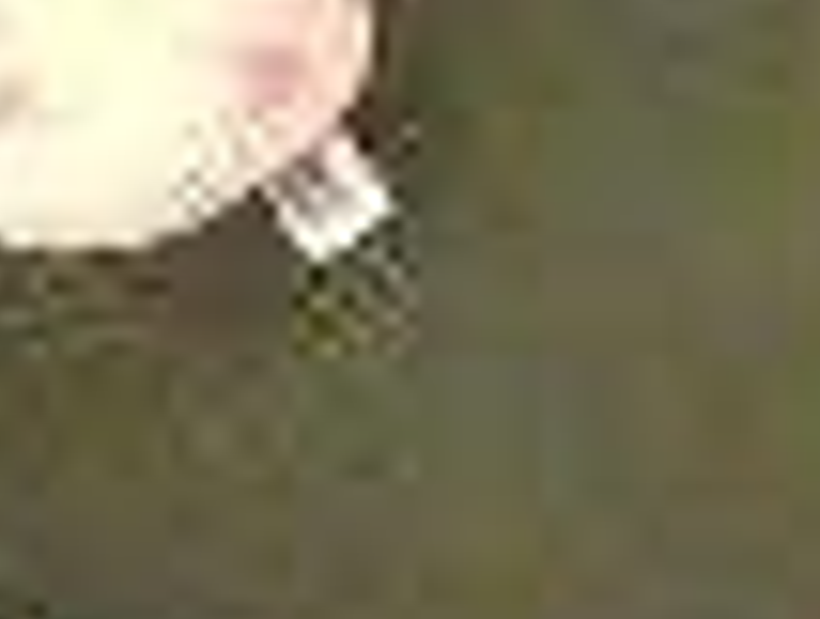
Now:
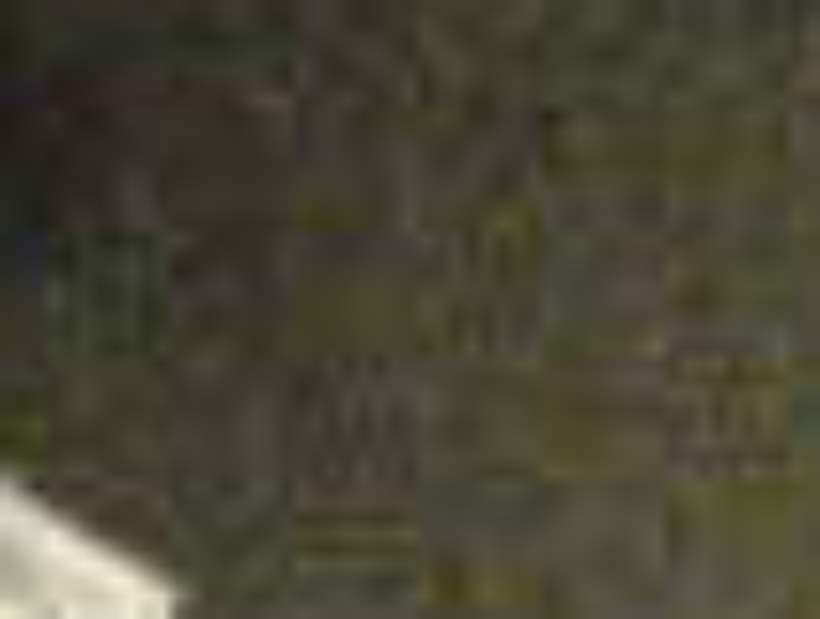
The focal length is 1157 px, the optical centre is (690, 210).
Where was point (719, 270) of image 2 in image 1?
[507, 173]
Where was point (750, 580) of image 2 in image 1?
[505, 259]
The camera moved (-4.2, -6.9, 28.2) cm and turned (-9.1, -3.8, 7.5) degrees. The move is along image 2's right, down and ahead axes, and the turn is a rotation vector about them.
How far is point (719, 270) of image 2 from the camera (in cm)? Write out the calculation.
In image 1: (507, 173)
Lens distortion: small
Corrected for the turn = (507, 173) rotated by (9.1, 3.8, -7.5) degrees = (567, 8)
Shift in y = 8 - 270 = -262 px
Pixels from centre = 8 - 210 = -202 px
Depth = (focal length × move down - pixels from centre × move ahead) / shift = (1157 × (-6.9) - (-202) × 28.2) / (-262) = (-7983.3 - (-5696.4)) / (-262) = -2286.9 / (-262) = 8.7 cm
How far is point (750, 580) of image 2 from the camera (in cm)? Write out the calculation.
In image 1: (505, 259)
Lens distortion: too large to triangulate
Depth ≈ 9.6 cm
